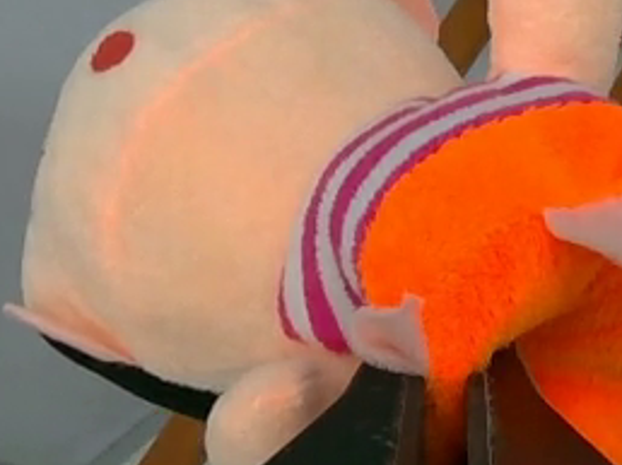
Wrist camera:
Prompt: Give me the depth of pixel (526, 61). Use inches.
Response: Depth: 6.3 in.

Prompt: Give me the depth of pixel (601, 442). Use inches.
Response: Depth: 5.6 in.

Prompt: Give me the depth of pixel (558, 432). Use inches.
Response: Depth: 3.7 in.

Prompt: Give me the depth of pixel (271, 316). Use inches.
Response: Depth: 6.1 in.

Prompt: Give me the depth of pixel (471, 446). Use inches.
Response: Depth: 3.7 in.

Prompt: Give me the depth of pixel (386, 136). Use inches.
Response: Depth: 5.6 in.

